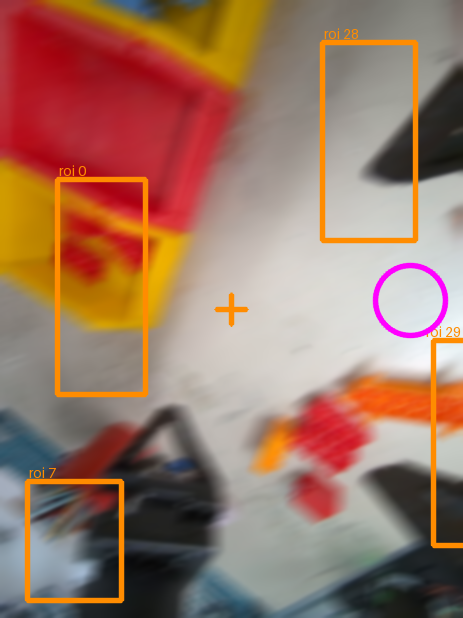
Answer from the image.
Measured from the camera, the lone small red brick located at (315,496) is 33 cm away.
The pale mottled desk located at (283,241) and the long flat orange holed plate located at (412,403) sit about 20 cm from each other.
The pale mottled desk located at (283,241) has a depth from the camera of 30 cm.
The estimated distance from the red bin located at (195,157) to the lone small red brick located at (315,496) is 39 cm.
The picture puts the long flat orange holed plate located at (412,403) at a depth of 28 cm.
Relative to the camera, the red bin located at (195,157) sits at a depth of 26 cm.
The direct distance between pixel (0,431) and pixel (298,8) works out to 80 cm.
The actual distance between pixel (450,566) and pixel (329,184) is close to 27 cm.
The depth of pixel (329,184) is 27 cm.
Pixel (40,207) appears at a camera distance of 33 cm.
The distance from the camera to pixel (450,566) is 6 cm.
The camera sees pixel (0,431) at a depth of 59 cm.
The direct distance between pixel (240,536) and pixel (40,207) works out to 54 cm.
